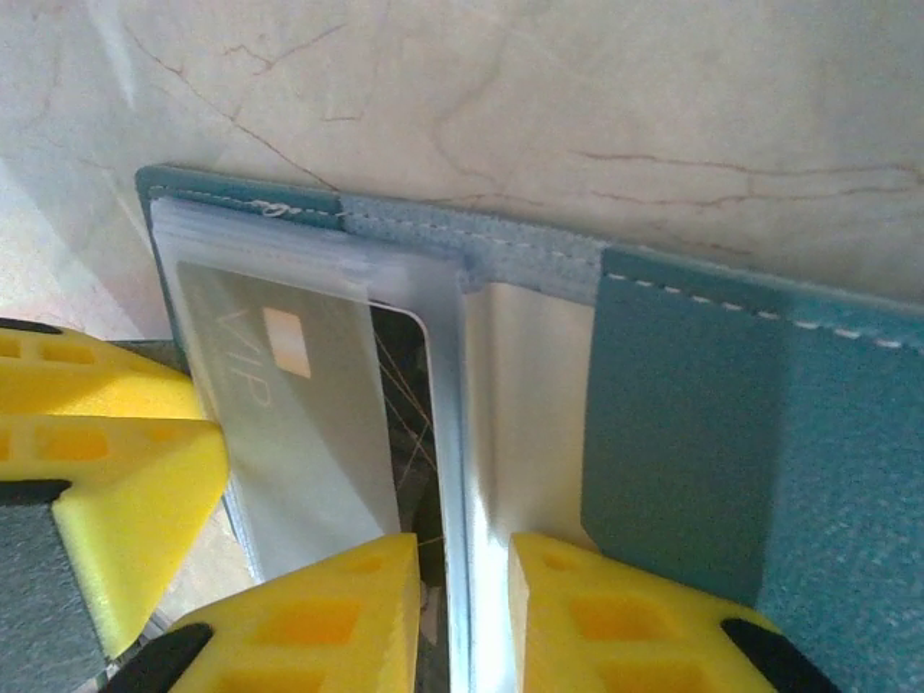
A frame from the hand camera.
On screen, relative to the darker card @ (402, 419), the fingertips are lower.
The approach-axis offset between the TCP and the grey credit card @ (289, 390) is 15 millimeters.
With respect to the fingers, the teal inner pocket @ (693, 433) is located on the right.
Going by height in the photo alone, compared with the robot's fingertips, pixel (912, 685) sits lower.
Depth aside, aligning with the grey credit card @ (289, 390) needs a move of 29 millimeters to the left and 24 millimeters up.
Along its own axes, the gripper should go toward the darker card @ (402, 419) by 9 millimeters to the left and 26 millimeters up.
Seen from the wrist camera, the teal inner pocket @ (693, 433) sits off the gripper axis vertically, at 36 millimeters up.
